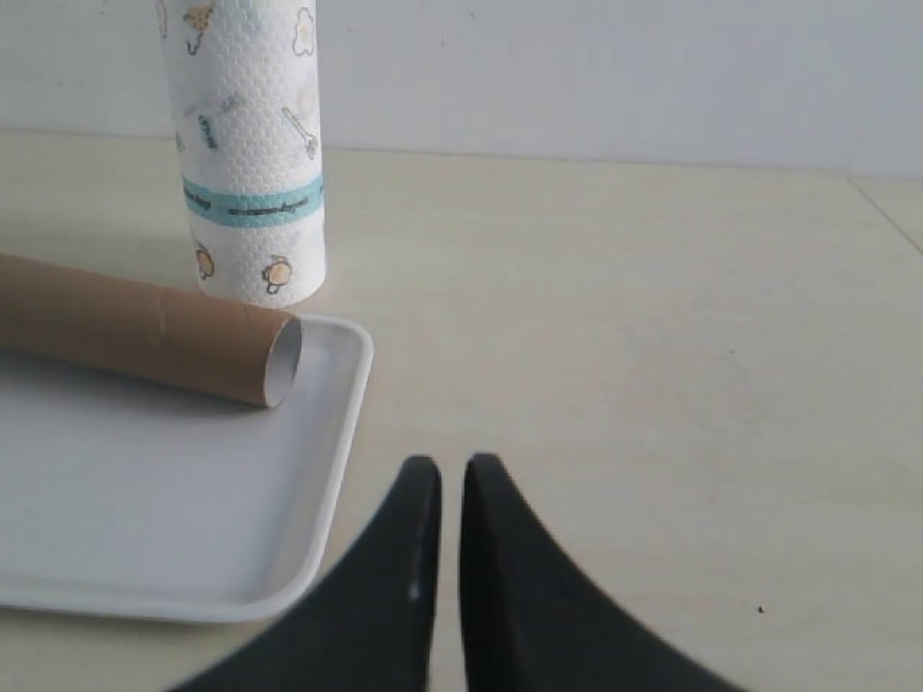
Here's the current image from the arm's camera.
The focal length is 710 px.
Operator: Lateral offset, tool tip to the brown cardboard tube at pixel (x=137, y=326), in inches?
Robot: left by 6
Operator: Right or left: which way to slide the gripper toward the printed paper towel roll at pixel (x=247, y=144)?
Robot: left
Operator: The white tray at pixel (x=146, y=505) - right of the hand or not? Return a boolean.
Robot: false
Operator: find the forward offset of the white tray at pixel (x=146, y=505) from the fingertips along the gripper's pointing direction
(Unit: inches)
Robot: 7
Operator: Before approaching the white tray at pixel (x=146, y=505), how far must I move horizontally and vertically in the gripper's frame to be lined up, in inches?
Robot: left by 5, then down by 5
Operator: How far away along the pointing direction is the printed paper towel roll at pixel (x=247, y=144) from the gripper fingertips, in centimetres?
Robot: 30
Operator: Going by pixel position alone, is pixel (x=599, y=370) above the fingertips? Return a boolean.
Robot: true
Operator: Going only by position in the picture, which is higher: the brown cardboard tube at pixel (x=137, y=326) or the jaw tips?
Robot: the brown cardboard tube at pixel (x=137, y=326)
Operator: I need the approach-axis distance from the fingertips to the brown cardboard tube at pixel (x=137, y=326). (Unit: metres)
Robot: 0.23
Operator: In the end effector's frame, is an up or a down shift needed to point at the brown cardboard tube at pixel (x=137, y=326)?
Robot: down
